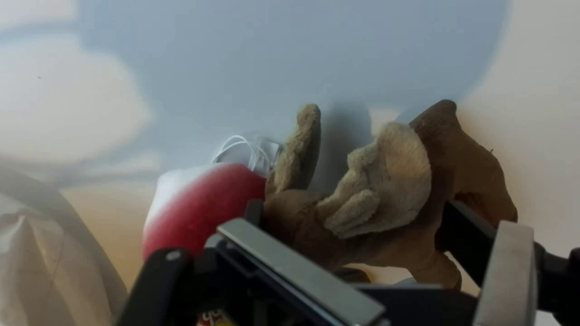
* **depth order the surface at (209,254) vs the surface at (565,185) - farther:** The surface at (565,185)
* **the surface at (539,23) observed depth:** 222 mm
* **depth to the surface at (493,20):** 216 mm
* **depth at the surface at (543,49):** 227 mm
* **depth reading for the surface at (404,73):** 218 mm
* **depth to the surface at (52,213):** 216 mm
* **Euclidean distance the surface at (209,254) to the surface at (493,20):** 227 mm
